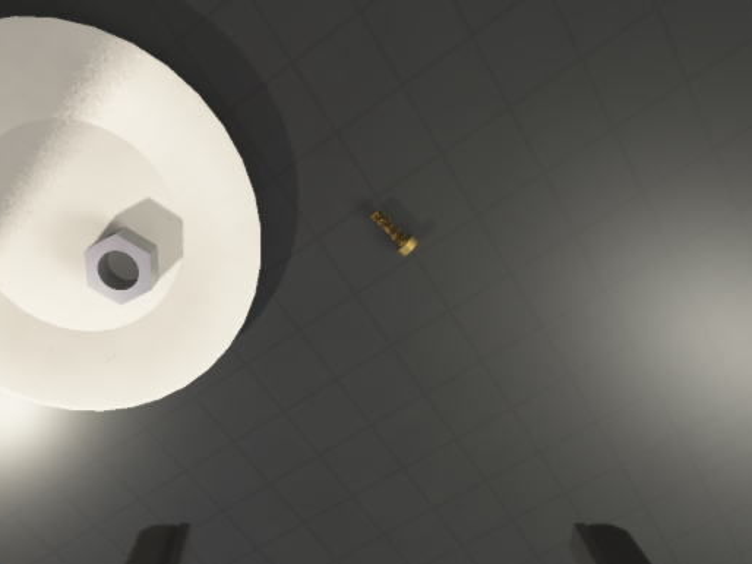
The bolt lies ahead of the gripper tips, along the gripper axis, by 228 millimetres.
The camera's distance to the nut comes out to 317 millimetres.
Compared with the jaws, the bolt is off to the right.
